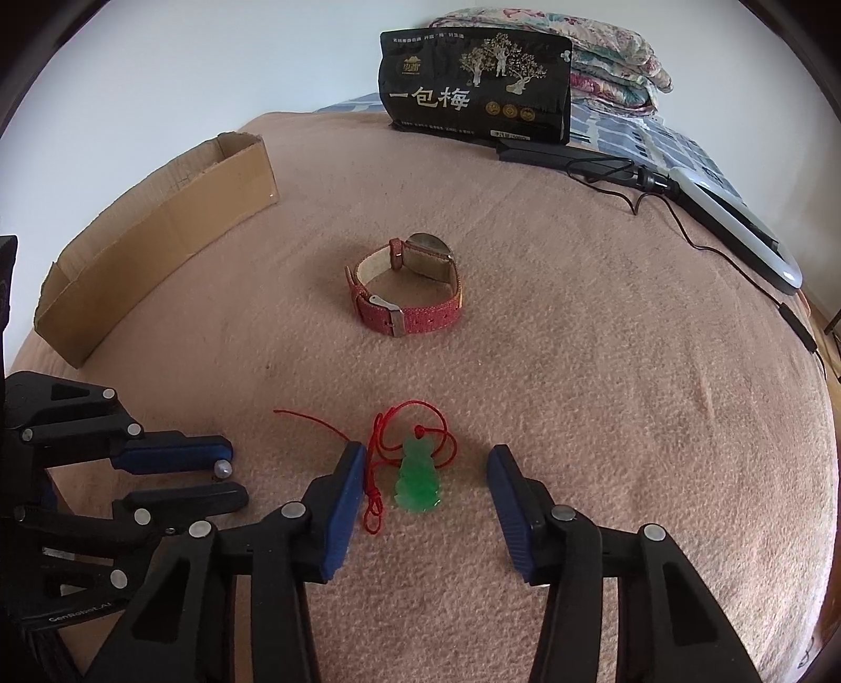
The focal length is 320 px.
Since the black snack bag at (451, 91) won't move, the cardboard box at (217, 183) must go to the right in the image to meet it.
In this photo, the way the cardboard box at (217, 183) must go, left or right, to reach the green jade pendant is right.
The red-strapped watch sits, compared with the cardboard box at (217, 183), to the right in the photo.
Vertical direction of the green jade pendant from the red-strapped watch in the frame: down
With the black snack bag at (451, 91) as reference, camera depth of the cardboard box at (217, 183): closer.
